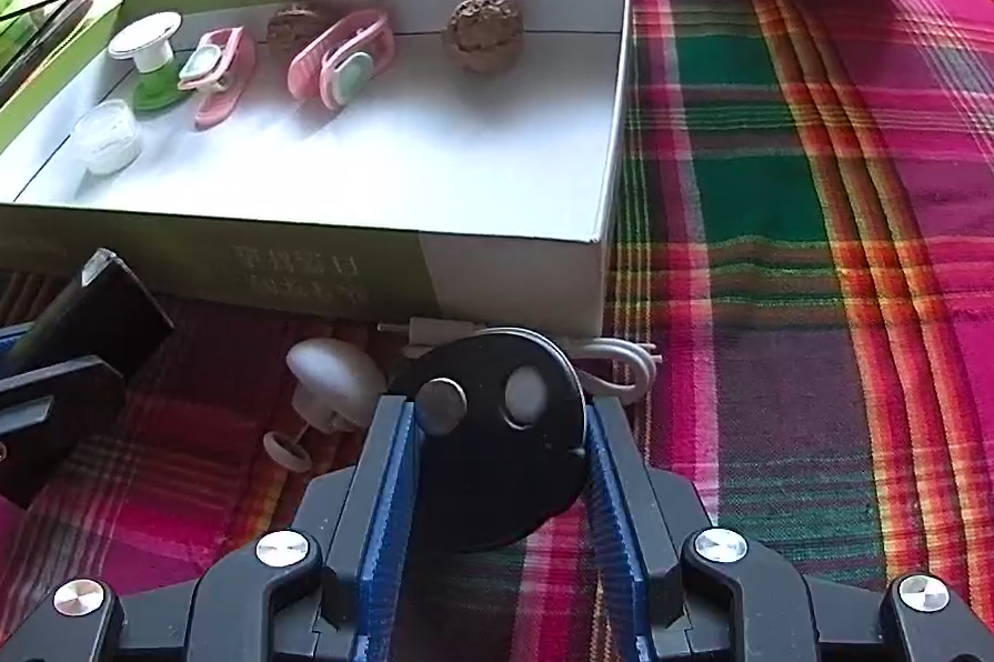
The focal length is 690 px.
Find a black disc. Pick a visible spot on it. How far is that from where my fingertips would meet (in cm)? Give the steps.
Where the fingertips would meet: at (497, 433), depth ≈ 12.9 cm
Black disc: at (493, 474), depth ≈ 11.3 cm
Ahead = object depth - fingertip depth = 11.3 - 12.9 = -1.6 cm
Right of the fingertips ≈ -0.1 cm
Down from the fingertips ≈ 0.3 cm
Distance = sqrt(ahead^2 + right^2 + down^2) = sqrt((-1.6)^2 + (-0.1)^2 + 0.3^2) = 1.6 cm
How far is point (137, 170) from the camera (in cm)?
23.5
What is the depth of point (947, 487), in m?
0.120
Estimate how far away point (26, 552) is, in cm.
13.4
